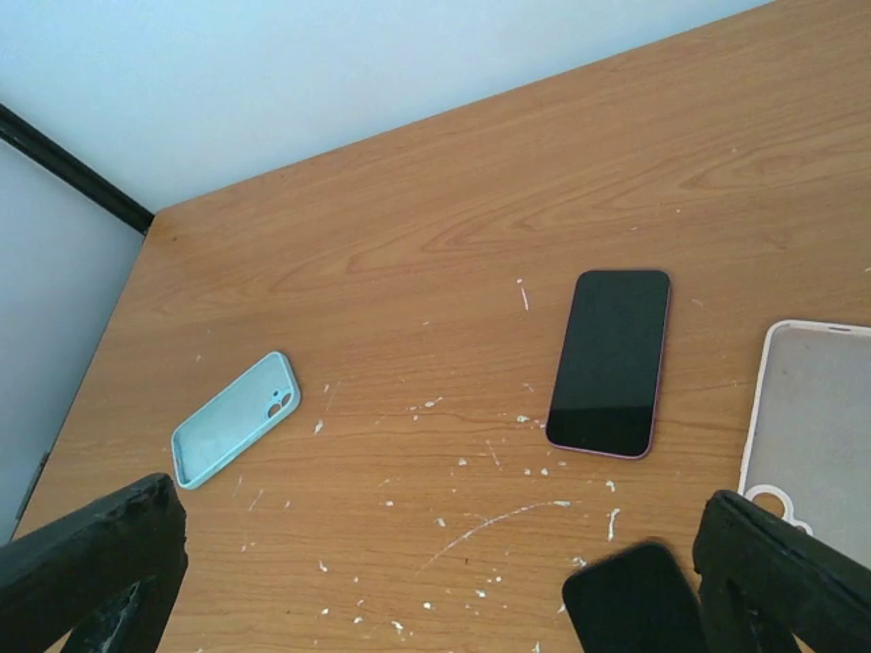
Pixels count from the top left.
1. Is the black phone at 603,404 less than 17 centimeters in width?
yes
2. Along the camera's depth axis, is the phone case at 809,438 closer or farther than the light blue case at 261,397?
closer
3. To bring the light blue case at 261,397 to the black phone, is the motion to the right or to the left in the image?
right
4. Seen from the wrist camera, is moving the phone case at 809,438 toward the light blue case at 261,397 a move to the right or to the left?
left
